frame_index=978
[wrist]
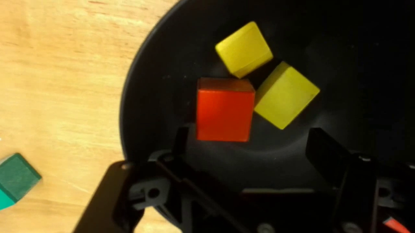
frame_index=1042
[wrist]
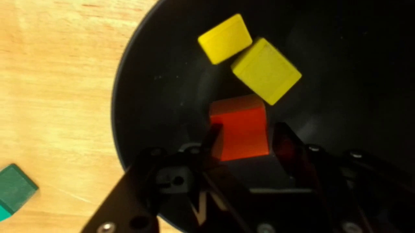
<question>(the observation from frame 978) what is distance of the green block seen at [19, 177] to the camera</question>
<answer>I'd say 20.7 cm.</answer>
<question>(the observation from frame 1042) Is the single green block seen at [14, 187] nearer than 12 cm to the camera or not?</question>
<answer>No.</answer>
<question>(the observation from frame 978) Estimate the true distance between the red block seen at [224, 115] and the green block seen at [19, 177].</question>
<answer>19.0 cm or so.</answer>
